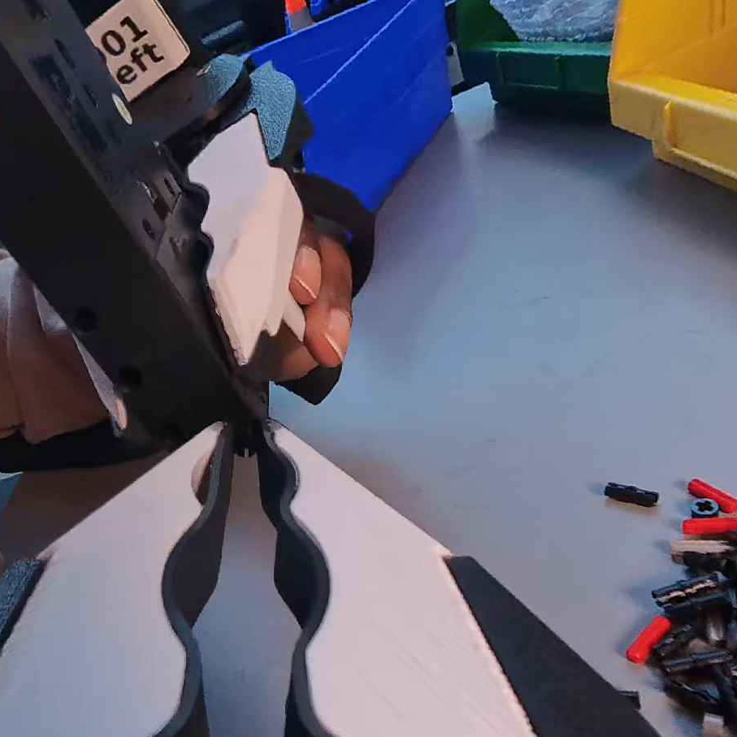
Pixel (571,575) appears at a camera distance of 8.7 in.
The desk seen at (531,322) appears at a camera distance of 13.8 in.
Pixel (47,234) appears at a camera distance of 4.9 in.
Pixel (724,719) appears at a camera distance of 6.6 in.
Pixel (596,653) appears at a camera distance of 7.7 in.
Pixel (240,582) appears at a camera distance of 10.1 in.
